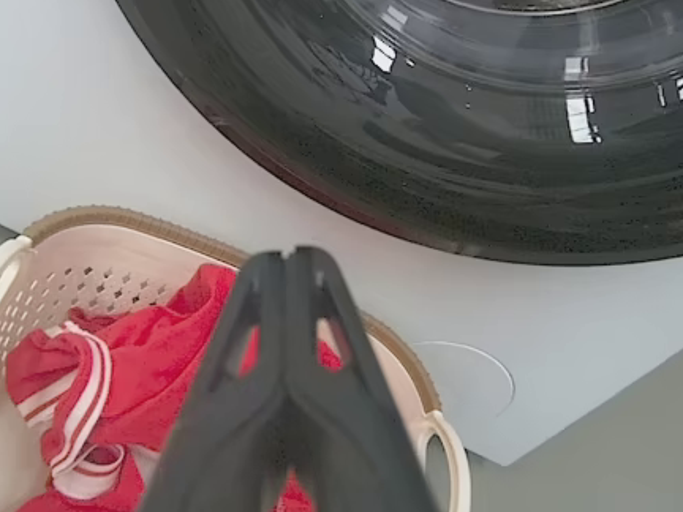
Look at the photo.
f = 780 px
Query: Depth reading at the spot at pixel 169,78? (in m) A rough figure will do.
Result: 0.40 metres.
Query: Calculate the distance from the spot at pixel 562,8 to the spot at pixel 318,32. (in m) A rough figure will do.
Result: 0.13 metres.
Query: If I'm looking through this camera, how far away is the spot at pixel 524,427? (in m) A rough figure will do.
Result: 0.62 metres.
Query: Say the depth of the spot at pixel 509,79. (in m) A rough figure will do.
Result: 0.42 metres.
